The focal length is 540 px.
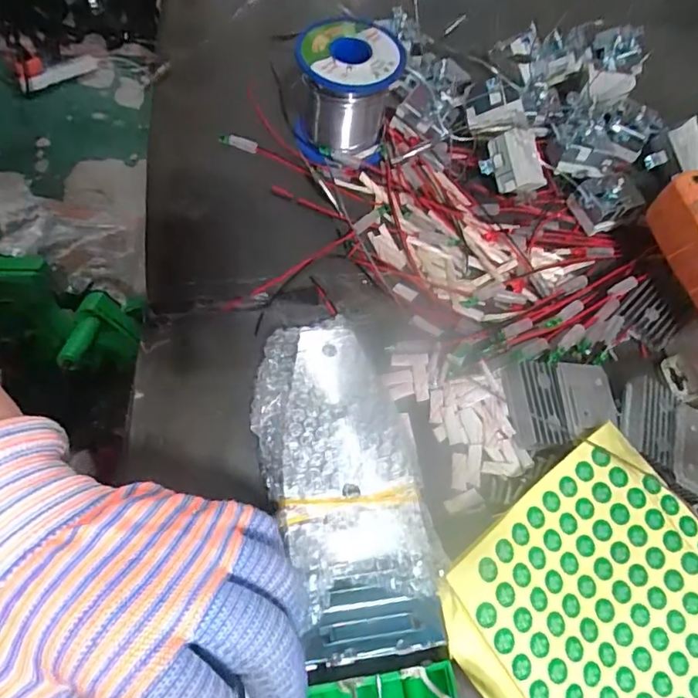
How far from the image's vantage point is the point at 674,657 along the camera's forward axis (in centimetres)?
23.6

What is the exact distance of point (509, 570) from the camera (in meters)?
0.23

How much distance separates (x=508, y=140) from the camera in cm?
34.4

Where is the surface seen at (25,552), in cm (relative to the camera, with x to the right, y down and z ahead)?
(-10.1, 6.3, 16.7)

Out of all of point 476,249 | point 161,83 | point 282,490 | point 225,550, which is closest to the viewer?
point 225,550

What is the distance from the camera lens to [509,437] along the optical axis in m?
0.28

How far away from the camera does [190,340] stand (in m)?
0.29

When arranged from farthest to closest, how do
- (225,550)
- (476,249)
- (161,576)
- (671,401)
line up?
1. (476,249)
2. (671,401)
3. (225,550)
4. (161,576)

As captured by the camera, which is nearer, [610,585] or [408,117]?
[610,585]

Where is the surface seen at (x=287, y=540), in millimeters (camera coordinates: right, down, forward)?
(-25, 79, 224)

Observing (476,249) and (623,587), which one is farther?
(476,249)

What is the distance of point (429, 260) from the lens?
0.33 m

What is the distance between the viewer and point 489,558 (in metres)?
0.23

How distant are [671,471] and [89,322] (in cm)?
85.9

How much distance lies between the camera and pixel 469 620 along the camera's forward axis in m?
0.22

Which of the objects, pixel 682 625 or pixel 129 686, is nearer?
pixel 129 686

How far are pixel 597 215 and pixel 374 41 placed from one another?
180 millimetres

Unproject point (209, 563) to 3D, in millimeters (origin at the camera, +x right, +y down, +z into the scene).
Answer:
(-47, 72, 182)

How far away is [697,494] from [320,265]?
23.4 cm

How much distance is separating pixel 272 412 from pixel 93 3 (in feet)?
6.44

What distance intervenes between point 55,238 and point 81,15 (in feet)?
3.98

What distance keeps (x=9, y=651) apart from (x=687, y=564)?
0.892 ft

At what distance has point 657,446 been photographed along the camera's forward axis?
0.900 feet
